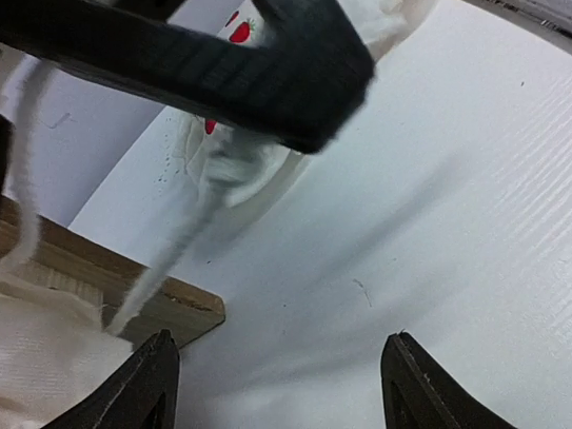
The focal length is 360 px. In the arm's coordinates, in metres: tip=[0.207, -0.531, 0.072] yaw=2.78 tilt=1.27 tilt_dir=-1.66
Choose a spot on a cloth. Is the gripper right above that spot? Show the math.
Cloth: pixel (15, 320)
Going straight down, the gripper lands at: (378, 373)
Gap right in the image ≈ -0.084 m
Gap up in the image ≈ 0.002 m
Image right, in the arm's axes = (cos(yaw), sin(yaw)) = (cos(2.78), sin(2.78)) = (-0.935, 0.354)
Image up, in the arm's axes = (-sin(yaw), cos(yaw)) = (-0.354, -0.935)
Move = gap right · image right + gap up · image up = -0.084 · (-0.935, 0.354) + 0.002 · (-0.354, -0.935) = (0.078, -0.032) m
Target = tip + move = (0.207, -0.531) + (0.078, -0.032) = (0.285, -0.563) m
Length of the move = √(0.078² + (-0.032)²) = 0.084 m
Lined up (within 0.02 m)? 0.084 ≥ 0.02, so no
